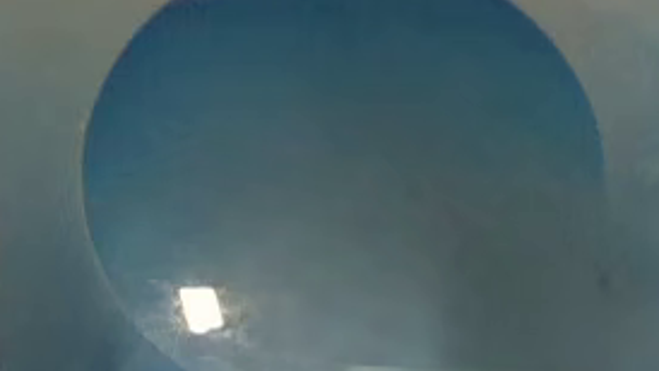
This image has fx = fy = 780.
<question>Estimate how far from the lens point [515, 292] is.</question>
<answer>69 mm</answer>
<question>Camera-to-point [46, 18] range?</question>
<answer>62 mm</answer>
<question>Is point [318, 285] nearer than 200 mm to the camera or not? Yes or no?</question>
<answer>Yes</answer>
